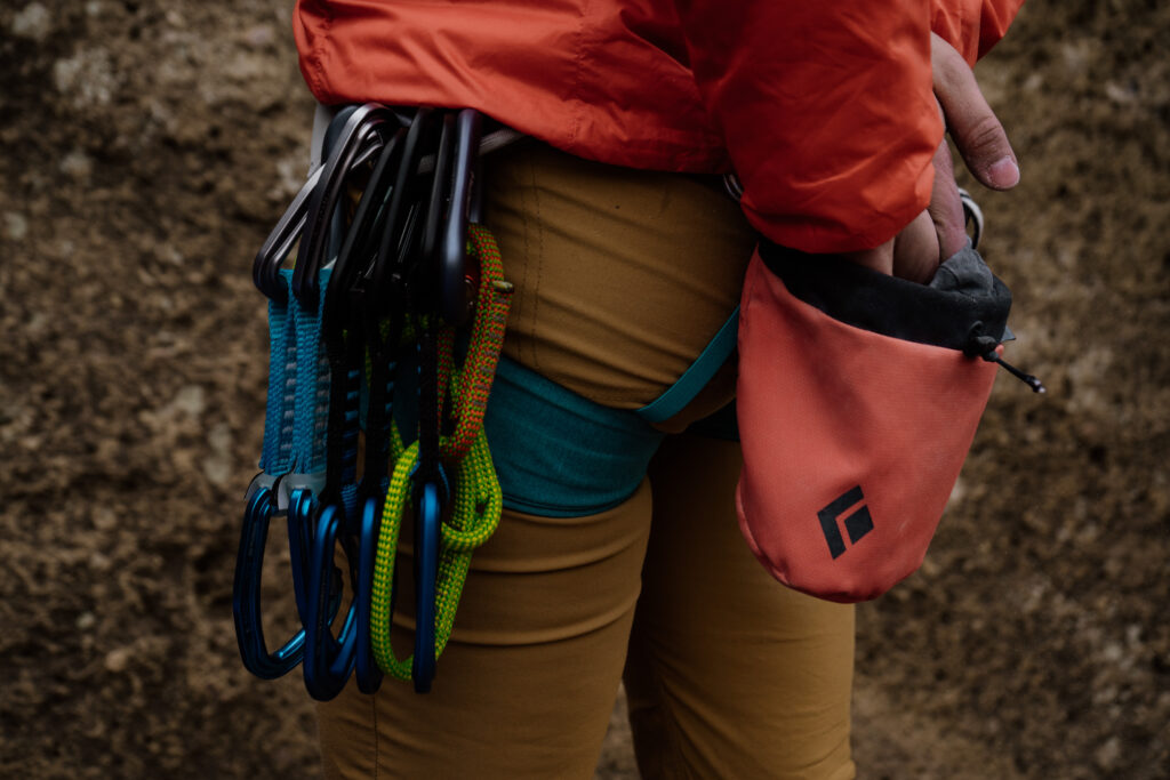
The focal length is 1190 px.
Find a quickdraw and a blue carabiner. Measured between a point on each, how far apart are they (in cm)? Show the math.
Quickdraw: pixel (354, 376), depth ≈ 56.7 cm
Blue carabiner: pixel (425, 587), depth ≈ 54.9 cm
Gap across the image ≈ 10.4 cm
Depth gap = 56.7 − 54.9 = 1.8 cm
Straight-line distance = √(gap across the image² + depth gap²) = √(10.4² + 1.8²) = 10.6 cm
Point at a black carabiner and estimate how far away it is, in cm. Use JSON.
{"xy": [457, 224], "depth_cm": 52.6}
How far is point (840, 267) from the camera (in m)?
0.518
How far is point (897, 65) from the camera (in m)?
0.468
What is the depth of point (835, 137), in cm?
47.6
